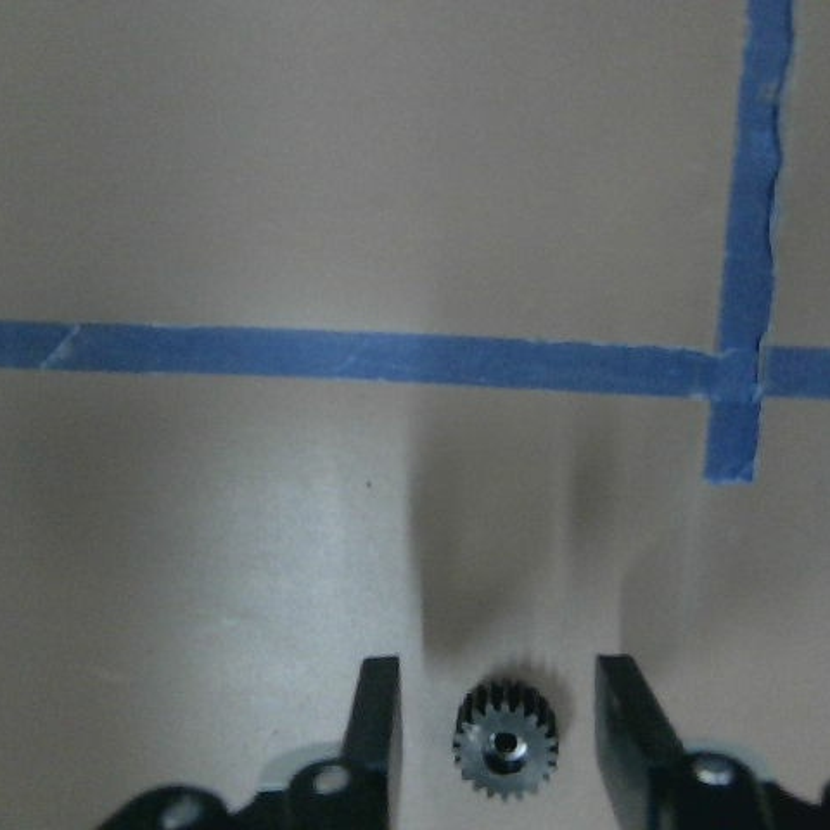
For the gripper to line up with the bearing gear, what vertical move in the gripper frame is needed, in mm? Format: JSON Use signs: + is up.
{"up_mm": -11}
Distance the end effector must still advance to draw level with the bearing gear, in mm? Format: JSON
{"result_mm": 7}
